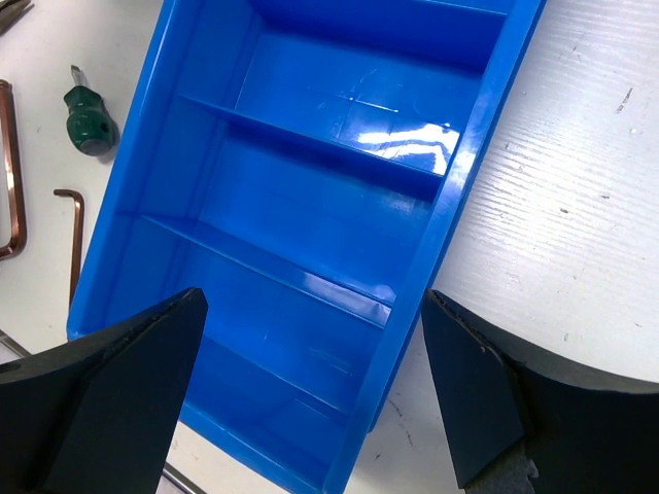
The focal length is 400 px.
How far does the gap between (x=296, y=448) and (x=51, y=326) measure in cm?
29.8

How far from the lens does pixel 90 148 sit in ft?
1.115

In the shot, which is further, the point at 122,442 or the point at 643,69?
the point at 643,69

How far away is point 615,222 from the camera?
223mm

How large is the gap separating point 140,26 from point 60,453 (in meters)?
0.381

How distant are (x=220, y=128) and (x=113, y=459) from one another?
0.254 meters

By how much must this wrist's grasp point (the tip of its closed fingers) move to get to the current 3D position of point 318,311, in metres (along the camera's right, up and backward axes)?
(-0.002, -0.024, -0.133)

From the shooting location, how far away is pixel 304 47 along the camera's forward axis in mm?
288

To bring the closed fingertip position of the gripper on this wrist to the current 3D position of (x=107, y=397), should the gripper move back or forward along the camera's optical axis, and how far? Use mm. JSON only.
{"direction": "back", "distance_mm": 65}

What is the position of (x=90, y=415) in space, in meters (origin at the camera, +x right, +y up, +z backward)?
(-0.047, -0.032, -0.079)

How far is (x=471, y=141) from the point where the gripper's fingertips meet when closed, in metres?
0.095

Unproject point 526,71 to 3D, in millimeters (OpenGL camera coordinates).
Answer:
(118, 109, -240)

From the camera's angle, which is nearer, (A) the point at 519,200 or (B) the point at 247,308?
(A) the point at 519,200

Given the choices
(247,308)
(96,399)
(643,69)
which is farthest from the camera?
(247,308)

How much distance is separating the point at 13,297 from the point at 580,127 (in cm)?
50.7

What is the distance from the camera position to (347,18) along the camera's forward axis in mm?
252

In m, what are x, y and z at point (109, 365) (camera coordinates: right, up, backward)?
(-0.047, -0.024, -0.085)

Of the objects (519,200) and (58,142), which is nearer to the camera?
(519,200)

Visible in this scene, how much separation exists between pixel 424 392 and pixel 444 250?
107 mm

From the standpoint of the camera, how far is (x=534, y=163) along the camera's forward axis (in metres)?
0.238

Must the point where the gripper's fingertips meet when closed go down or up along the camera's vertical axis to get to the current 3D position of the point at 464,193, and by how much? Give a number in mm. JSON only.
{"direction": "up", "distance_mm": 43}

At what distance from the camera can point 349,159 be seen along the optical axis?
253 mm

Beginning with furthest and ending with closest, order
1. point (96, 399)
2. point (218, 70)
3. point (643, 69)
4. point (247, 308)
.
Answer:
point (247, 308) → point (218, 70) → point (643, 69) → point (96, 399)

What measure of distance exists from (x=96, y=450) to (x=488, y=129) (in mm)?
173

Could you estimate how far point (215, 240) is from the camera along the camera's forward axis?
273 millimetres

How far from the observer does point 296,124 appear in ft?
0.955

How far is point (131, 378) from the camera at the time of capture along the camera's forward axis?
0.310ft
